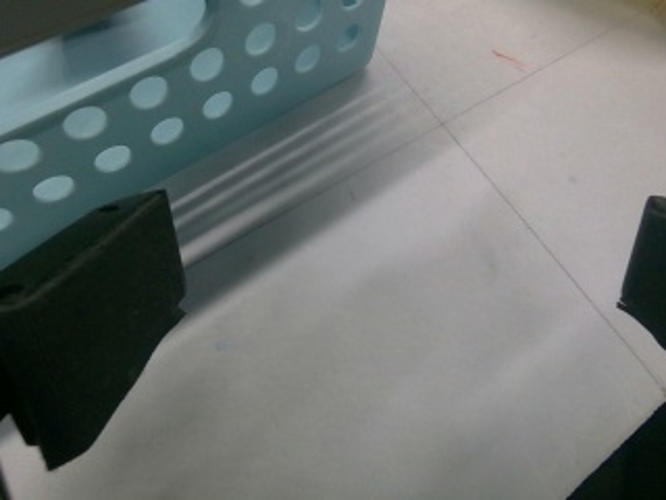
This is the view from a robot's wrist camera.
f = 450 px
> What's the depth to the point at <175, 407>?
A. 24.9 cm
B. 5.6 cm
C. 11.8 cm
C.
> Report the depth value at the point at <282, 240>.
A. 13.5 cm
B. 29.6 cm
A.
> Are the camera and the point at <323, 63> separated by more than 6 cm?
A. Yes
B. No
A.
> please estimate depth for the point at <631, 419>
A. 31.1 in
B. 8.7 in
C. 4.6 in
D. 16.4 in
C.
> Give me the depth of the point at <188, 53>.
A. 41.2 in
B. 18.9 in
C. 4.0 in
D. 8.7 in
C.
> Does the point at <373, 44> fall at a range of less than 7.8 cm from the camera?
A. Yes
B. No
B.
